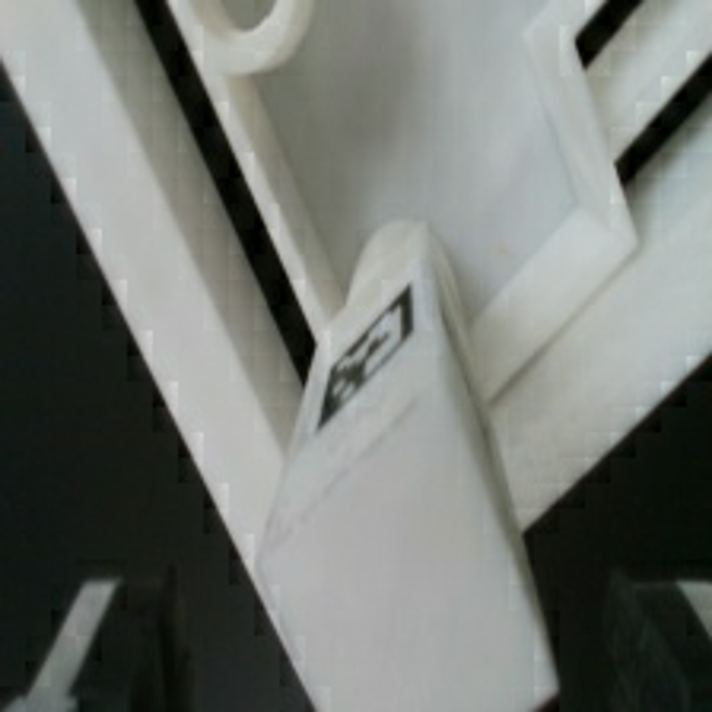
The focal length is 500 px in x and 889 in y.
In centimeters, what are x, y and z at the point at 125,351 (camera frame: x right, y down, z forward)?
(-7.4, 0.0, 15.9)

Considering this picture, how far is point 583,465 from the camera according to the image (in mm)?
124

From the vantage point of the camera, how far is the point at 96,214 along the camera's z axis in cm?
12.1

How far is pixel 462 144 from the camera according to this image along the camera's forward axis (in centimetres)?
13.8

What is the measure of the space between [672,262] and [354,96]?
81mm

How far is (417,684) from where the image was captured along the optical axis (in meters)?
0.068

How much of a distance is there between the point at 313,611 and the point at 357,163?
3.48 inches

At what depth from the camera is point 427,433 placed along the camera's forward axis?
6.2 cm

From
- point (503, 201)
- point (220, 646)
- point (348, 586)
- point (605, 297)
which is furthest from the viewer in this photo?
point (220, 646)

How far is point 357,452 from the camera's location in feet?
0.210

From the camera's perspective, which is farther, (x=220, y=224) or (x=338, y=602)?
(x=220, y=224)

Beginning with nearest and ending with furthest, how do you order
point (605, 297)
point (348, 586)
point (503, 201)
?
point (348, 586) → point (605, 297) → point (503, 201)

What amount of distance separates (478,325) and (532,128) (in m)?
0.033

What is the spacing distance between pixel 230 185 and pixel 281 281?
0.071 ft

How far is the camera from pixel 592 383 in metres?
0.120

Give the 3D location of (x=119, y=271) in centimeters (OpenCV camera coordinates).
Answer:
(-5.9, -1.1, 12.3)

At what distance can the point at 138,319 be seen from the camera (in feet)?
0.410

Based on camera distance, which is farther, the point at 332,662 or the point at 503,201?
the point at 503,201

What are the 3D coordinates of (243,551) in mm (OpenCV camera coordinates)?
(-31, 30, 134)

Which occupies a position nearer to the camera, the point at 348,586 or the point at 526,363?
the point at 348,586

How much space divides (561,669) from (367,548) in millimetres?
132

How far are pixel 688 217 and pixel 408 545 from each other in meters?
0.088

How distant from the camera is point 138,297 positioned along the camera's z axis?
12.4 cm
